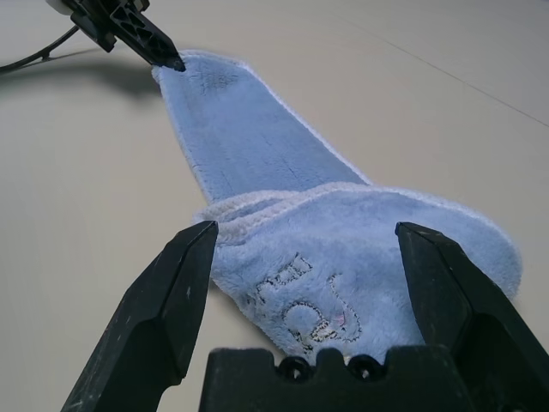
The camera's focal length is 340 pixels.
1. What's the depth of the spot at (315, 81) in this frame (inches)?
15.8 inches.
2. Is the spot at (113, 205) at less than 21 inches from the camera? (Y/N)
Y.
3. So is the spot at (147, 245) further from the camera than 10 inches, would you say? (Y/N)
N.
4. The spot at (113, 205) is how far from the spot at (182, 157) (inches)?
2.7 inches.
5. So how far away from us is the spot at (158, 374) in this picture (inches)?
3.2 inches.
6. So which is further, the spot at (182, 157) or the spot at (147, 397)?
The spot at (182, 157).
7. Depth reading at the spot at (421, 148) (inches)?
12.5 inches.
